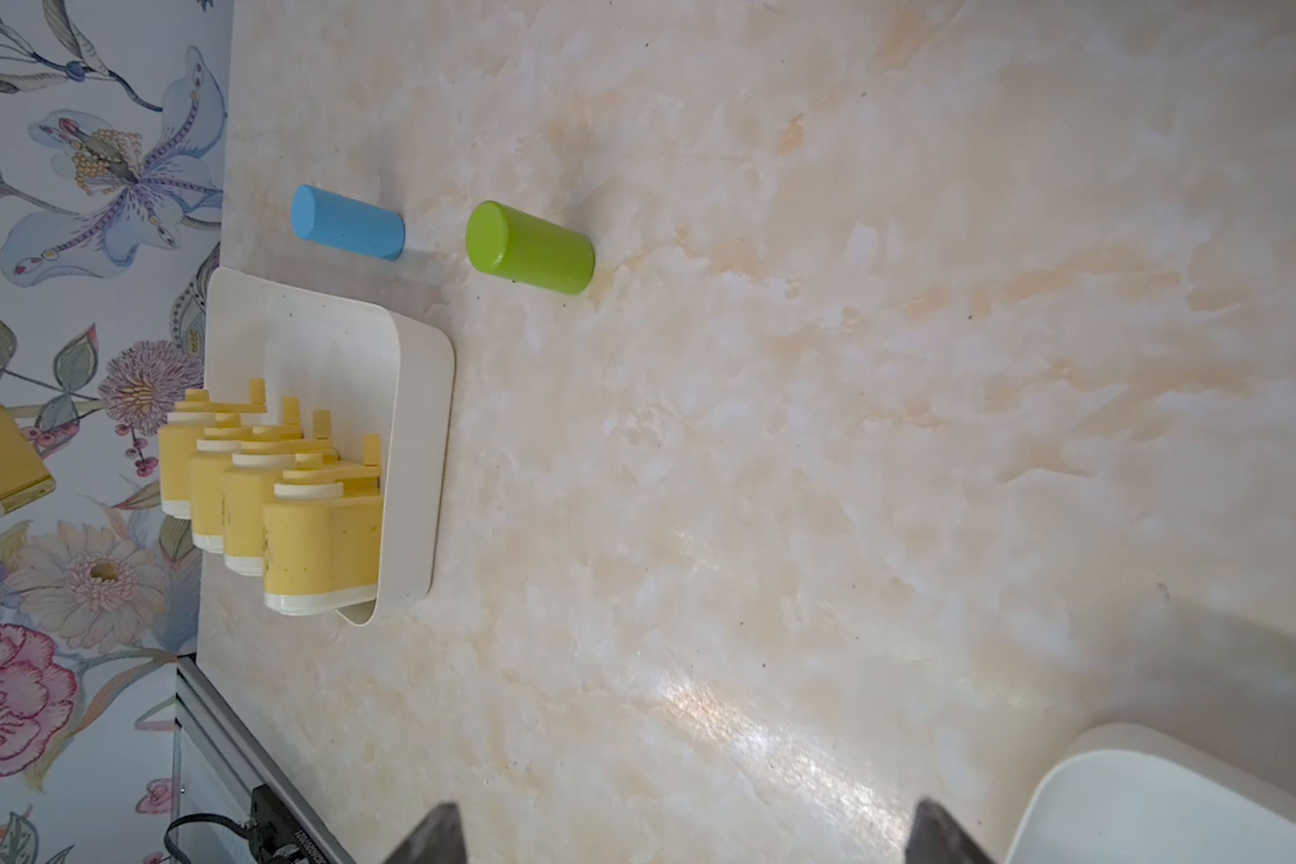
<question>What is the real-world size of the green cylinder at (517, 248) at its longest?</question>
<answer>About 6.1 cm.</answer>
